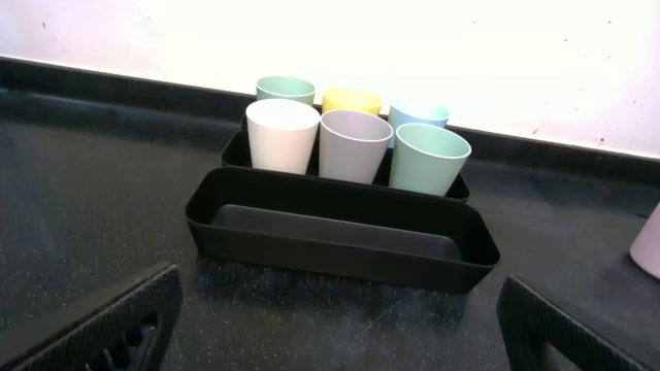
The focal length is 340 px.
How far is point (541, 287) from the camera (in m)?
0.315
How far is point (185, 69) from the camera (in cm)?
50.7
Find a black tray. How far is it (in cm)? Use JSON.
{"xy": [253, 233], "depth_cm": 26.5}
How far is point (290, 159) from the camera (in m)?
0.345
